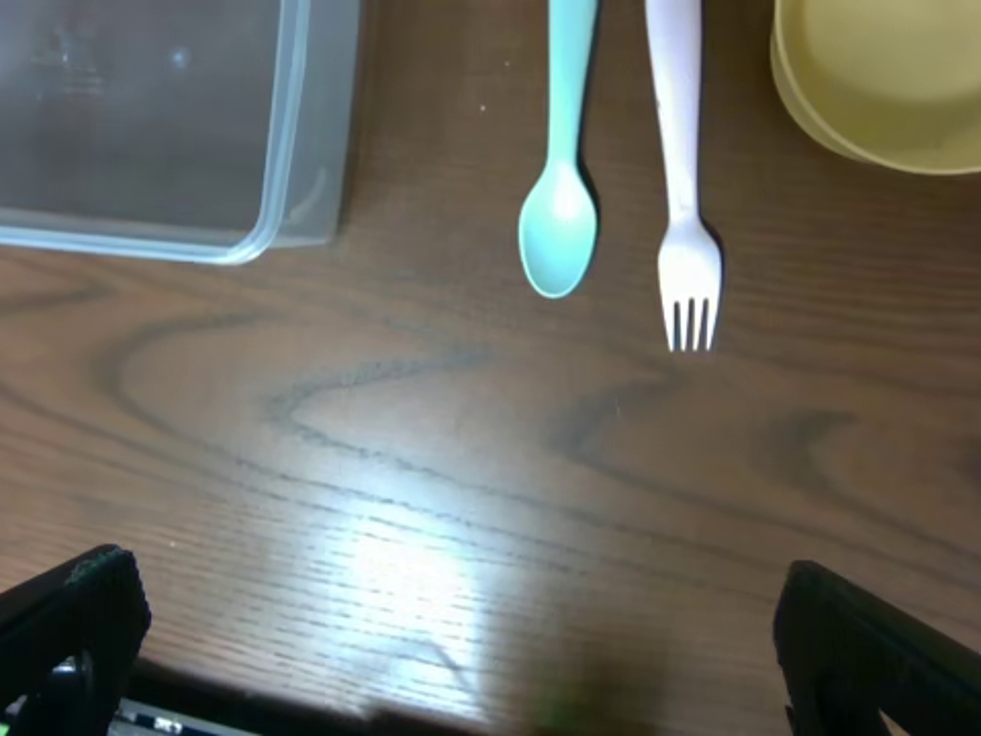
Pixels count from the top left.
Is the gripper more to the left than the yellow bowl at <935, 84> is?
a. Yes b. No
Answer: a
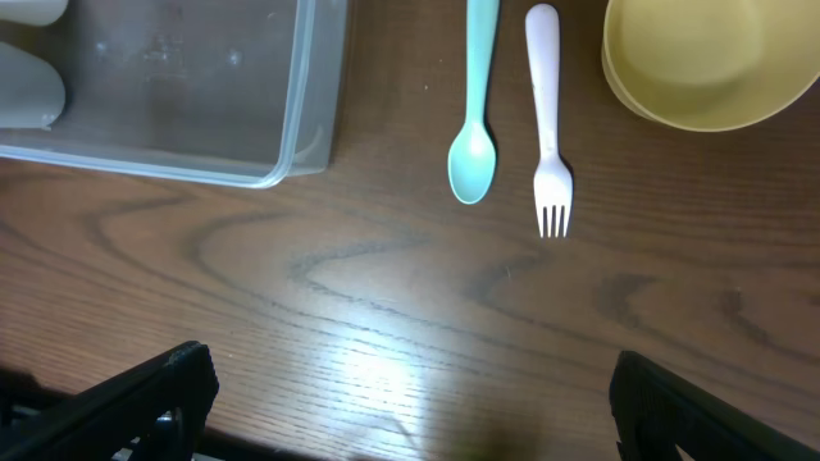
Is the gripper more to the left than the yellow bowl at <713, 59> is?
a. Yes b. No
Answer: a
